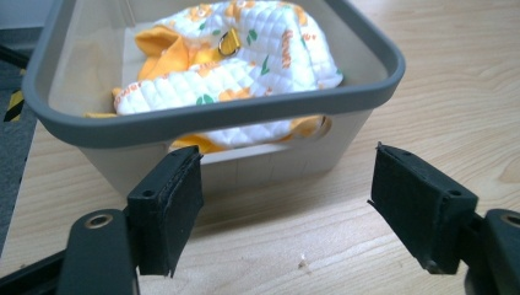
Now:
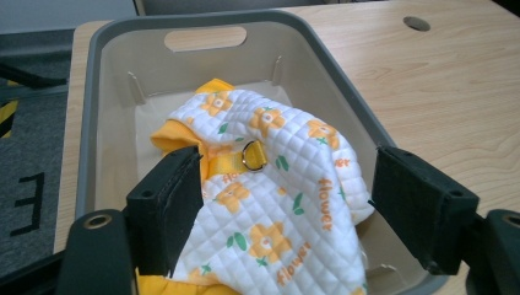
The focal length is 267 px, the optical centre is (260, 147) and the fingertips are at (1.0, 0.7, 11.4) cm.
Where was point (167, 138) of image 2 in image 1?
[149, 35]
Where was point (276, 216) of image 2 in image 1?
[245, 83]
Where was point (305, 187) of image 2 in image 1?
[271, 47]
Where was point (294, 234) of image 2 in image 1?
[259, 89]
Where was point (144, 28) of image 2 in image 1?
out of view
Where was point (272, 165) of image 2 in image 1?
[245, 46]
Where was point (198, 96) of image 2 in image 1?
[182, 11]
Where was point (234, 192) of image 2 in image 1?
[208, 66]
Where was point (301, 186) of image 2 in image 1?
[267, 48]
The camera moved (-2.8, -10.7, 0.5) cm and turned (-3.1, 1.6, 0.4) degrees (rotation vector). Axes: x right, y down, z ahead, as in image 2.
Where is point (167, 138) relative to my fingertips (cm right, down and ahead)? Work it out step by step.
In image 1: (149, 35)
Lens distortion: small
Corrected for the turn = (149, 35) rotated by (3.1, -1.6, -0.4) degrees = (136, 17)
Shift in y = 17 − 138 = -121 px
Pixels from centre = 17 − 147 = -130 px
Depth = (focal length × move down − pixels from centre × move ahead) / shift = (267 × (-10.7) − (-130) × 0.5) / (-121) = (-2856.9 − (-65)) / (-121) = -2791.9 / (-121) = 23.1 cm
Right of the camera = (x − centre x) × depth / focal length = (167 − 260) × 23.1 / 267 = -8.0 cm
Down from the camera = (y − centre y) × depth / focal length = (138 − 147) × 23.1 / 267 = -0.8 cm
Offset = (right, down, depth) − fingertips = (-8.0, -0.8, 23.1) − (1.0, 0.7, 11.4) = (-9.0, -1.5, 11.7) cm
Between the fingers? no
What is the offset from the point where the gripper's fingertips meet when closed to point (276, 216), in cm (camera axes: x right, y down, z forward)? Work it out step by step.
In image 1: (245, 83)
Lens distortion: small
Corrected for the turn = (245, 83) rotated by (3.1, -1.6, -0.4) degrees = (237, 67)
Shift in y = 67 − 216 = -149 px
Pixels from centre = 67 − 147 = -80 px
Depth = (focal length × move down − pixels from centre × move ahead) / shift = (267 × (-10.7) − (-80) × 0.5) / (-149) = (-2856.9 − (-40)) / (-149) = -2816.9 / (-149) = 18.9 cm
Right of the camera = (x − centre x) × depth / focal length = (276 − 260) × 18.9 / 267 = 1.1 cm
Down from the camera = (y − centre y) × depth / focal length = (216 − 147) × 18.9 / 267 = 4.9 cm
Offset = (right, down, depth) − fingertips = (1.1, 4.9, 18.9) − (1.0, 0.7, 11.4) = (0.1, 4.2, 7.5) cm
Between the fingers? no
